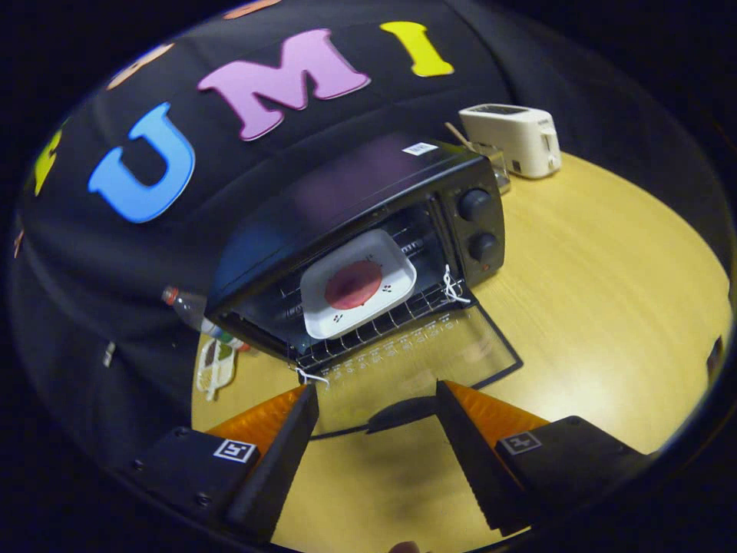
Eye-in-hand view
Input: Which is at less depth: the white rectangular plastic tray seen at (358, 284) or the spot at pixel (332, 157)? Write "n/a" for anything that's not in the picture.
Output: The white rectangular plastic tray seen at (358, 284).
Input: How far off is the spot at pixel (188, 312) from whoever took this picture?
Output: 32.3 centimetres.
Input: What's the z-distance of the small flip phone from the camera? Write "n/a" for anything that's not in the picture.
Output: n/a
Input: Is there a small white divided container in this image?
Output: Yep.
